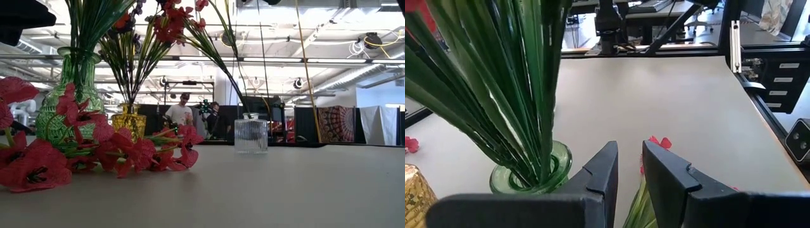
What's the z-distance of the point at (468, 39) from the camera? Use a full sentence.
Relative to the camera, the point at (468, 39) sits at a depth of 8.6 cm.
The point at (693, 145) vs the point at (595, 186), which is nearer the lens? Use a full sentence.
Of the point at (693, 145) and the point at (595, 186), the one in front from the camera's view is the point at (595, 186).
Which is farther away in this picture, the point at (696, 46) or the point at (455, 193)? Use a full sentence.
Of the point at (696, 46) and the point at (455, 193), the one sitting further away is the point at (696, 46).
